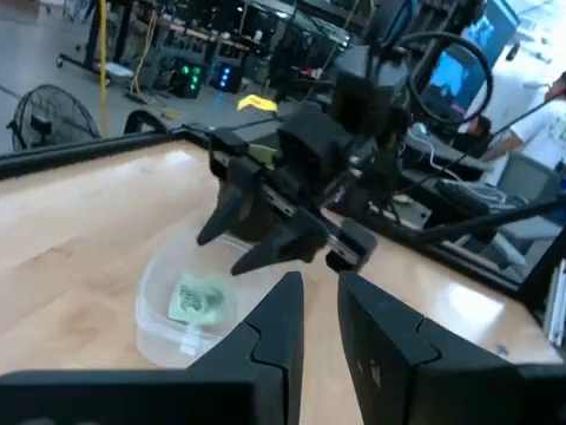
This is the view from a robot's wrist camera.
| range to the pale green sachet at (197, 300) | 349 mm. |
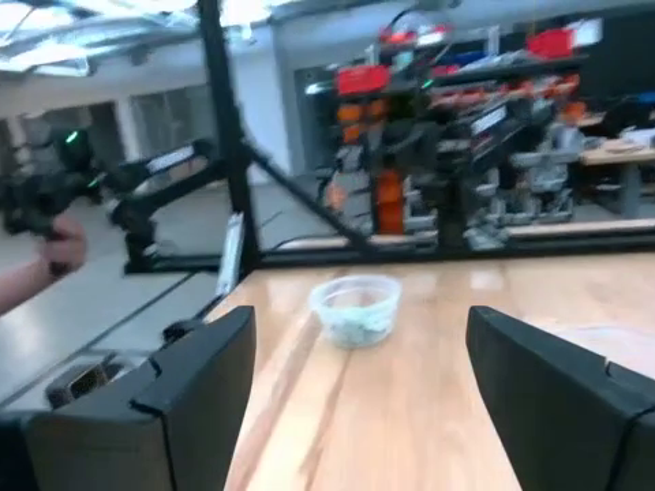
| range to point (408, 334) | 509 mm. |
